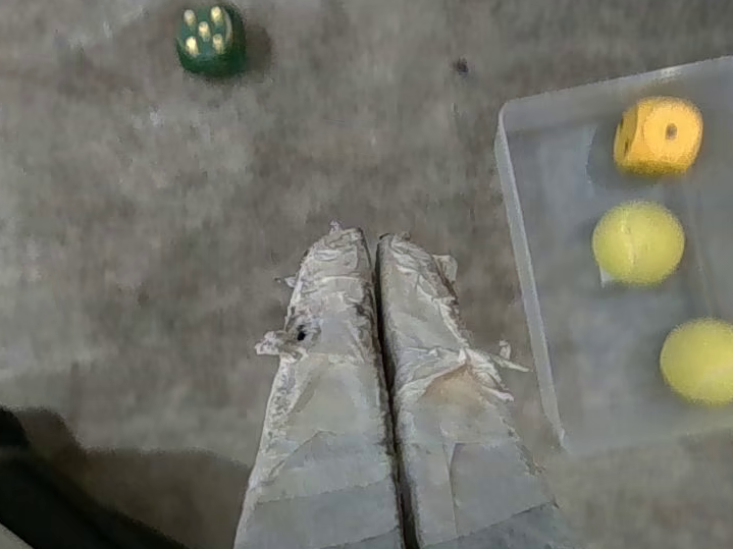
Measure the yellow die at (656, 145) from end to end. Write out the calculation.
Physical size ≈ 6.1 cm
Edges: (653, 176), (663, 97)
Apparent size = √((663 − 653)² + (176 − 97)²) = 80 px
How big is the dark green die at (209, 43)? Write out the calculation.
Physical size ≈ 5.9 cm
Edges: (207, 0), (212, 77)
Apparent size = √((212 − 207)² + (77 − 0)²) = 77 px
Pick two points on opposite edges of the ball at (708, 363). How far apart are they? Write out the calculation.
Physical size ≈ 6.8 cm
Edges: (708, 318), (708, 404)
Apparent size = 404 − 318 = 86 px
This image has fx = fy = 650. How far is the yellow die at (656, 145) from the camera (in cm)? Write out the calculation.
Distance = focal length × physical size ÷ apparent size = 650 × 6.1 ÷ 80 = 49.6 cm
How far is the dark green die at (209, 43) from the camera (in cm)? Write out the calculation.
Distance = focal length × physical size ÷ apparent size = 650 × 5.9 ÷ 77 = 49.8 cm
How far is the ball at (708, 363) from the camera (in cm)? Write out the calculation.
Distance = focal length × physical size ÷ apparent size = 650 × 6.8 ÷ 86 = 51.4 cm
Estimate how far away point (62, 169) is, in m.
0.590
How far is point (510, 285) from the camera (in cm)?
56.1
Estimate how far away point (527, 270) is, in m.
0.538
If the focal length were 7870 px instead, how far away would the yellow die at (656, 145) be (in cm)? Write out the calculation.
Distance = focal length × physical size ÷ apparent size = 7870 × 6.1 ÷ 80 = 600.1 cm
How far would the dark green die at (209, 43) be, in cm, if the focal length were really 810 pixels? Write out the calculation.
Distance = focal length × physical size ÷ apparent size = 810 × 5.9 ÷ 77 = 62.1 cm
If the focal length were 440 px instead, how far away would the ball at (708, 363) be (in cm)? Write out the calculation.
Distance = focal length × physical size ÷ apparent size = 440 × 6.8 ÷ 86 = 34.8 cm
